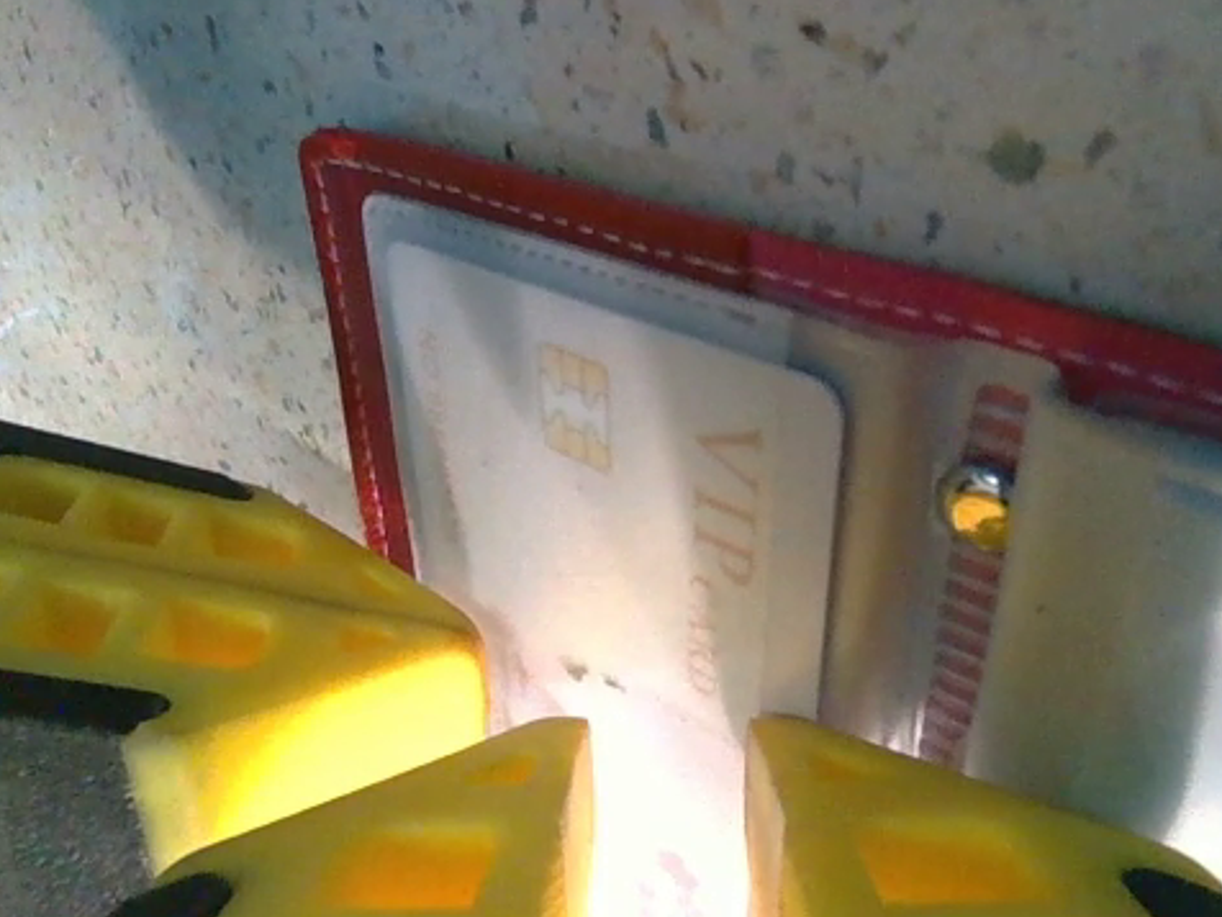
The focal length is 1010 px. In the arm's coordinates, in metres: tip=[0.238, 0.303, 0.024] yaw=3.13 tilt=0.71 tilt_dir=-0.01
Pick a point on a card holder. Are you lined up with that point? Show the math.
Card holder: at (602, 219)
Going straight down, the gripper lands at: (720, 721)
Offset right in the picture ≈ -0.017 m
Offset up in the picture ≈ 0.047 m
Picture right, in the arm's axes = (cos(yaw), sin(yaw)) = (cos(3.13), sin(3.13)) = (-1.000, 0.012)
Picture up, in the arm's axes = (-sin(yaw), cos(yaw)) = (-0.012, -1.000)
Move = offset right × picture right + offset up × picture up = -0.017 × (-1.000, 0.012) + 0.047 × (-0.012, -1.000) = (0.016, -0.047) m
Target = tip + move = (0.238, 0.303) + (0.016, -0.047) = (0.254, 0.256) m
Length of the move = √(0.016² + (-0.047)²) = 0.050 m
Lined up (within 0.02 m)? 0.050 ≥ 0.02, so no
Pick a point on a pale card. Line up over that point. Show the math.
Pale card: at (627, 515)
Going straight down, the gripper lands at: (720, 721)
Offset right in the picture ≈ -0.011 m
Offset up in the picture ≈ 0.020 m
Picture right, in the arm's axes = (cos(yaw), sin(yaw)) = (cos(3.13), sin(3.13)) = (-1.000, 0.012)
Picture up, in the arm's axes = (-sin(yaw), cos(yaw)) = (-0.012, -1.000)
Move = offset right × picture right + offset up × picture up = -0.011 × (-1.000, 0.012) + 0.020 × (-0.012, -1.000) = (0.011, -0.020) m
Target = tip + move = (0.238, 0.303) + (0.011, -0.020) = (0.249, 0.283) m
Length of the move = √(0.011² + (-0.020)²) = 0.023 m
Lined up to begin with (within 0.02 m)? 0.023 ≥ 0.02, so no
